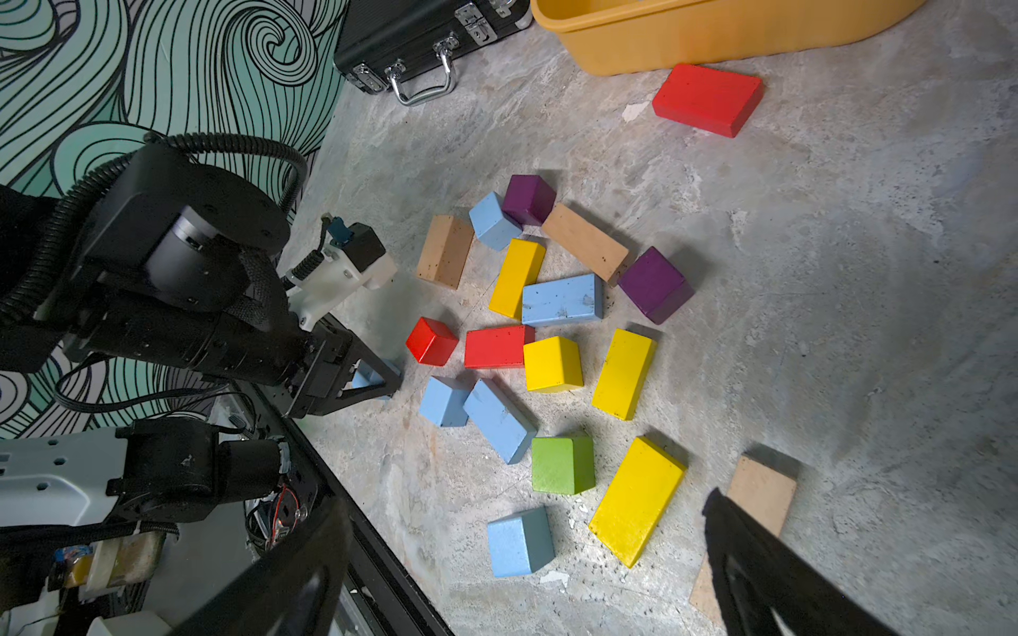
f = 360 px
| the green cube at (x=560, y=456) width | 39 millimetres |
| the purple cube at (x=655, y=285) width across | 36 millimetres |
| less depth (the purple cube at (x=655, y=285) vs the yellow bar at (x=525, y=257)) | the purple cube |
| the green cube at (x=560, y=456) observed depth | 220 millimetres |
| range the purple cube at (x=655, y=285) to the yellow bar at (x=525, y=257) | 111 millimetres |
